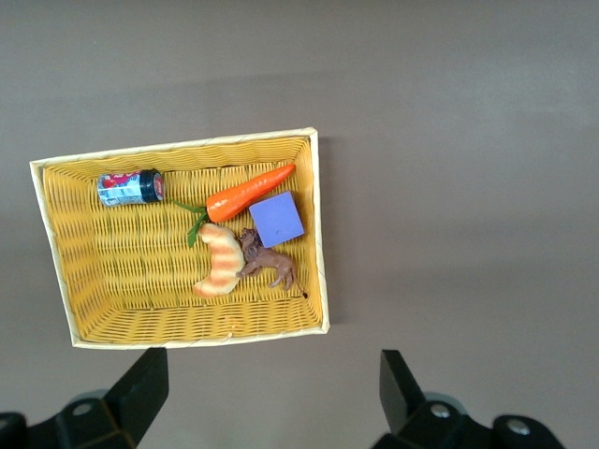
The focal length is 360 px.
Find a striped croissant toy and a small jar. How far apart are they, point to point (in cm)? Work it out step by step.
Striped croissant toy: at (227, 261), depth ≈ 53.2 cm
Small jar: at (142, 186), depth ≈ 50.0 cm
Gap in the image plane ≈ 15.5 cm
Depth gap = 53.2 - 50.0 = 3.2 cm
Distance = √(gap in the image plane² + depth gap²) = √(15.5² + 3.2²) = 15.8 cm
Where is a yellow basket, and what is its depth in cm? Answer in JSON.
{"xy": [127, 268], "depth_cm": 57.4}
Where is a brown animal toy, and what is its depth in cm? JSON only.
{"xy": [260, 257], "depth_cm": 53.4}
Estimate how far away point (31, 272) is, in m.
0.58
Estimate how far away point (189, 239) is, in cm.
55.4
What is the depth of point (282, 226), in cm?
49.7
